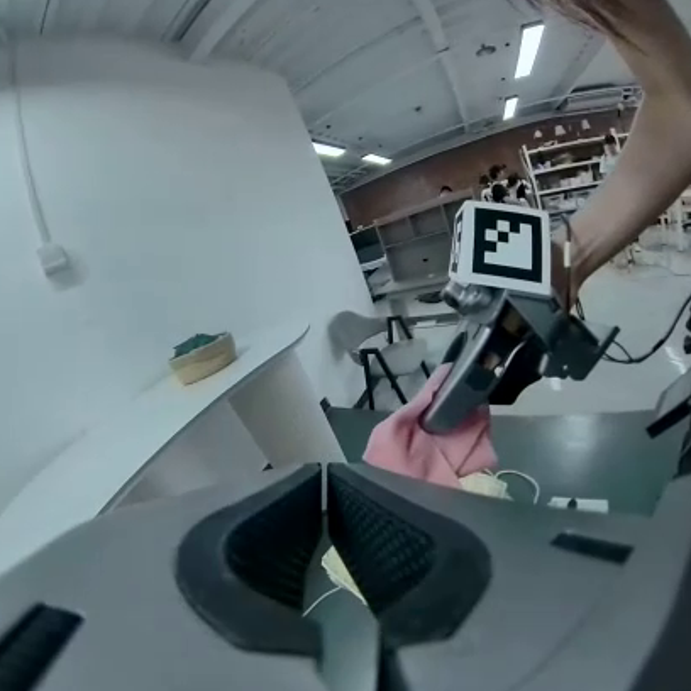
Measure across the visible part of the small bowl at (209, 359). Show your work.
True span ≈ 20.6 cm
Edge pixels: (175, 374), (235, 345)
Apparent span = √((235 - 175)² + (374 - 345)²) = 67 px
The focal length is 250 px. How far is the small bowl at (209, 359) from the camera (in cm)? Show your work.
Distance from the camera = focal length × true span / apparent span = 250 × 20.6 / 67 = 76.9 cm
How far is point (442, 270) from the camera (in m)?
2.113
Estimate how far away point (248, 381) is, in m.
0.633
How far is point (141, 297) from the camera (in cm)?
89.0
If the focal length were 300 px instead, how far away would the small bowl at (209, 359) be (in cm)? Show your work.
Distance from the camera = focal length × true span / apparent span = 300 × 20.6 / 67 = 92.2 cm
